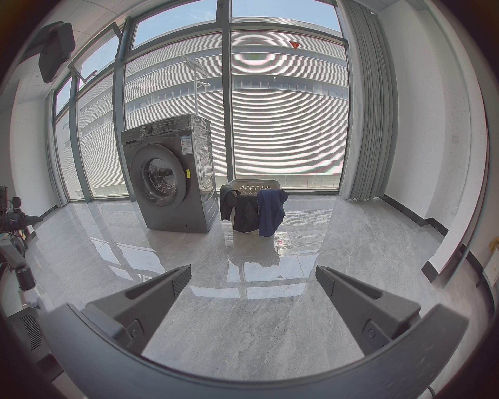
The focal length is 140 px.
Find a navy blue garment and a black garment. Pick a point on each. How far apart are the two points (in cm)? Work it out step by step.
Navy blue garment: pixel (271, 200), depth: about 82.3 cm
Black garment: pixel (247, 219), depth: about 89.8 cm
Offset in the image plane: about 19.9 cm
Depth offset = 89.8 - 82.3 = 7.5 cm
Distance = sqrt(offset in the image plane^2 + depth offset^2) = sqrt(19.9^2 + 7.5^2) = 21.3 cm
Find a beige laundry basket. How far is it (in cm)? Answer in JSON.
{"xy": [248, 186], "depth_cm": 110.8}
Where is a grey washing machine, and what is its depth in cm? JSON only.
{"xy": [169, 157], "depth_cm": 72.7}
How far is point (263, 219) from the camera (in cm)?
86.0
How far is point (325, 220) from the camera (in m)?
1.135
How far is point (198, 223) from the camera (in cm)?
96.7
